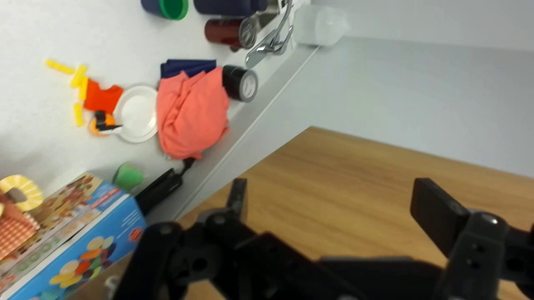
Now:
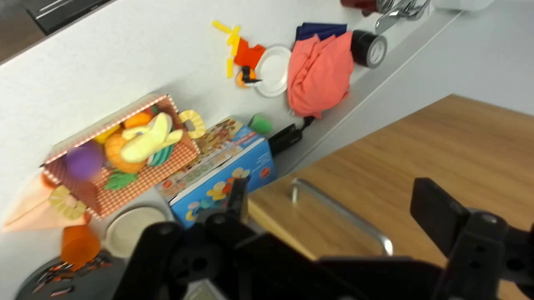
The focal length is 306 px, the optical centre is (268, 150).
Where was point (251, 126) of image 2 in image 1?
[117, 179]
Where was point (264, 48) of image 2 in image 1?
[122, 89]
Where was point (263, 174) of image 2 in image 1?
[133, 237]
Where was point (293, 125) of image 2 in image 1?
[171, 170]
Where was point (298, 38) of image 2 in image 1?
[163, 76]
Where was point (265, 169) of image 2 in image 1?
[135, 230]
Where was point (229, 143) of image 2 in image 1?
[83, 208]
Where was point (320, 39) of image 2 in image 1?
[188, 76]
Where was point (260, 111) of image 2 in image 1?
[128, 159]
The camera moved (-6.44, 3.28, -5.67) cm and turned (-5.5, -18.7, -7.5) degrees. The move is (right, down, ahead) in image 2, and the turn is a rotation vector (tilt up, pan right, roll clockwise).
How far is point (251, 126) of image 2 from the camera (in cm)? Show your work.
Same point in image 1: (117, 179)
Lens distortion: small
Corrected for the turn = (117, 179) rotated by (5.5, 18.7, 7.5) degrees = (227, 136)
Shift in x = 227 - 251 = -24 px
Pixels from centre = 227 - 268 = -41 px
Depth = (focal length · move right - pixels from centre · move ahead) / shift = (306 · (-6.44) - (-41) · (-5.67)) / (-24) = (-1970.64 - 232.47) / (-24) = -2203.11 / (-24) = 91.8 cm
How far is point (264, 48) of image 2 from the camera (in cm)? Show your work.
Same point in image 1: (122, 89)
Lens distortion: small
Corrected for the turn = (122, 89) rotated by (5.5, 18.7, 7.5) degrees = (239, 53)
Shift in x = 239 - 264 = -25 px
Pixels from centre = 239 - 268 = -29 px
Depth = (focal length · move right - pixels from centre · move ahead) / shift = (306 · (-6.44) - (-29) · (-5.67)) / (-25) = (-1970.64 - 164.43) / (-25) = -2135.07 / (-25) = 85.4 cm
